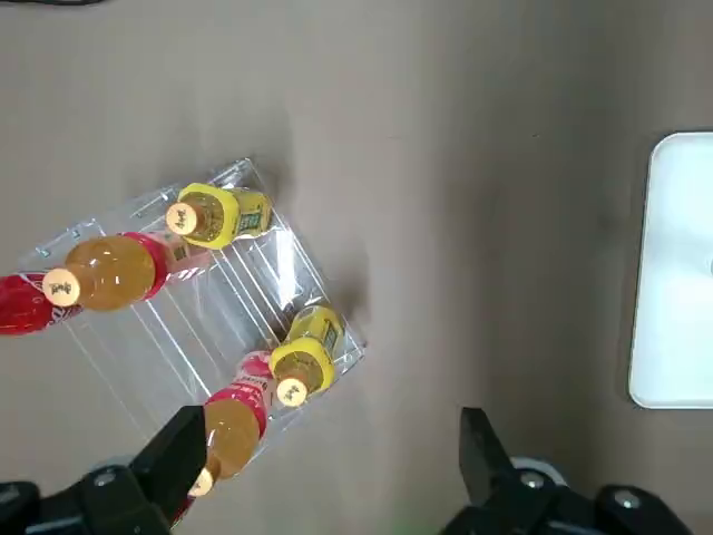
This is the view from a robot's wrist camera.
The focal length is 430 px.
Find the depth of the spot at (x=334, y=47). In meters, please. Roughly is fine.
0.56
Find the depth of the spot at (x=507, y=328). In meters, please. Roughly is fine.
0.61
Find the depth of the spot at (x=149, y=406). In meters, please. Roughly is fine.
0.65
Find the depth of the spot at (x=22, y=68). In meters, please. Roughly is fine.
0.58
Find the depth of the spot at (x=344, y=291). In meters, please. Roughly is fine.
0.61
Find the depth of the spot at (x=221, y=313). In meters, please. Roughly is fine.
0.62
